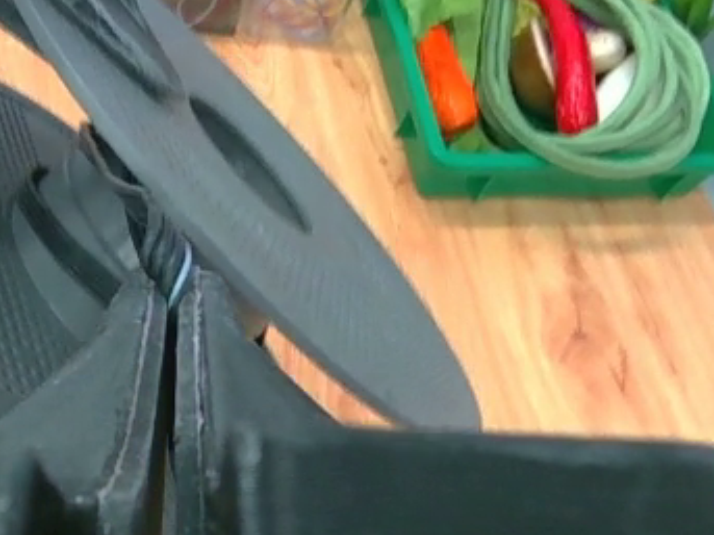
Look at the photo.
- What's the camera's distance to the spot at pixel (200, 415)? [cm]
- 9 cm
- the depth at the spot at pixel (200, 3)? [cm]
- 66 cm
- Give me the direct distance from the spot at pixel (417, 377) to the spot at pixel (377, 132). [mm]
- 460 mm
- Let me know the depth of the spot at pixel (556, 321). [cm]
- 65 cm
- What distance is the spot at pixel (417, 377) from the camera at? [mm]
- 247 mm
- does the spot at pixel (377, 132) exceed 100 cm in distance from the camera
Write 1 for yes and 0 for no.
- 0
